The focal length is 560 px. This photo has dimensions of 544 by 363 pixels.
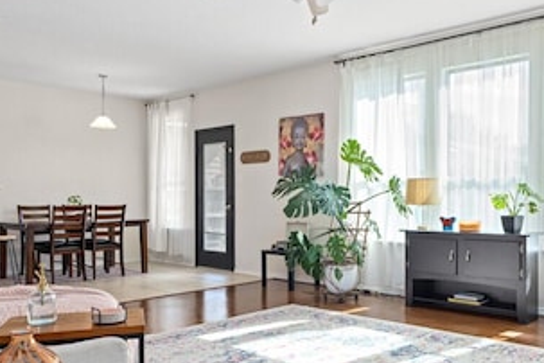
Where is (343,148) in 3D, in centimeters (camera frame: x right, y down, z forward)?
(74, -32, 566)

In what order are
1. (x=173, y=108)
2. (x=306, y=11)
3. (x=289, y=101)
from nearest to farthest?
1. (x=306, y=11)
2. (x=289, y=101)
3. (x=173, y=108)

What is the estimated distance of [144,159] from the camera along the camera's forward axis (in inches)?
353

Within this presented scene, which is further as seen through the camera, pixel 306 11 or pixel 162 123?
pixel 162 123

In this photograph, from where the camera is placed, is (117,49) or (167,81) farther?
(167,81)

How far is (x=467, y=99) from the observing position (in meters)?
5.02

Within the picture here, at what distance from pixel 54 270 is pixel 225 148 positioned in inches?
108

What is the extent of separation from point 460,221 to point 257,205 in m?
2.94

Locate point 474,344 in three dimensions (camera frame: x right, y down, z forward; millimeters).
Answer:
(1379, 1105, 3676)

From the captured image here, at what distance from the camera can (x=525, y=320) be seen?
4.28m

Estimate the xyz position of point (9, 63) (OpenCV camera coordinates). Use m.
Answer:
(-2.96, -1.32, 6.62)

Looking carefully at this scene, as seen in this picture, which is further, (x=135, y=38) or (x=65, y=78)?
(x=65, y=78)

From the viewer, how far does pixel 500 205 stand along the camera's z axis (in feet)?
14.8

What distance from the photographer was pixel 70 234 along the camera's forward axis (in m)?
6.63

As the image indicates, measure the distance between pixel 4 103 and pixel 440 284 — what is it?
589cm

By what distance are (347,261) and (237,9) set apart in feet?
8.35

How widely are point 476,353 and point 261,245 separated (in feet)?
13.1

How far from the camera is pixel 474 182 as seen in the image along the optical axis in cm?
496

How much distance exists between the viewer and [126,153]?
8.74m

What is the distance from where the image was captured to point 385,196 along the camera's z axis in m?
5.69

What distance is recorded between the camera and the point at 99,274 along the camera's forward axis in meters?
7.25

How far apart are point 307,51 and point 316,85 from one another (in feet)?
1.96

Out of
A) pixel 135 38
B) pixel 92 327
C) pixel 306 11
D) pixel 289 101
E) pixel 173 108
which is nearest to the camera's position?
pixel 92 327
